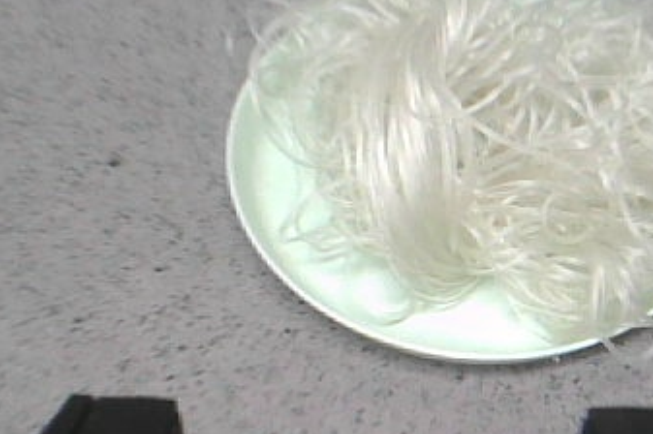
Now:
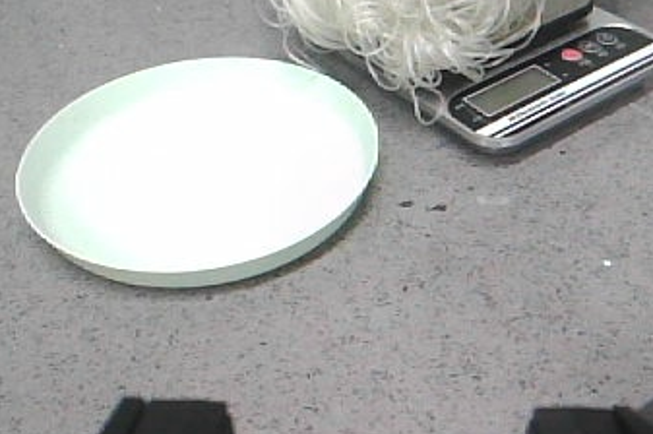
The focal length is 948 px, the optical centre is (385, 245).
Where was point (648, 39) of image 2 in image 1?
out of view
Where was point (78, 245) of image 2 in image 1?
[293, 254]
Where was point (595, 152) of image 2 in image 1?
out of view
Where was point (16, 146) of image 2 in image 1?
[226, 50]
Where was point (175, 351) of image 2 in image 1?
out of view
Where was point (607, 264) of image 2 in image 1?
out of view
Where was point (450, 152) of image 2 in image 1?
out of view
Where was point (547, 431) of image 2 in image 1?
on the gripper
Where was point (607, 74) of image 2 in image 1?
out of view
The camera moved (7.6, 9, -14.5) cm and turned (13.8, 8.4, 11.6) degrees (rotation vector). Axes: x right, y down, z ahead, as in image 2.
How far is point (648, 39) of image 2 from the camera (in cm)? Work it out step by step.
Match in image 1: out of view, so can't triangulate
Depth by eye ≈ 55.3 cm
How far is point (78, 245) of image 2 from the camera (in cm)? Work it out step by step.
Match in image 1: (293, 254)
Lens distortion: small
With the camera's turn undone = (293, 254) rotated by (-13.8, -8.4, -11.6) degrees = (172, 524)
Parallax in y = 524 - 245 = 279 px
Pixels from centre = 524 - 245 = 279 px
Depth = (focal length · move down - pixels from centre · move ahead) / parallax = (948 · 9 - 279 · (-14.5)) / 279 = (8532 - (-4045.5)) / 279 = 12577.5 / 279 = 45.1 cm
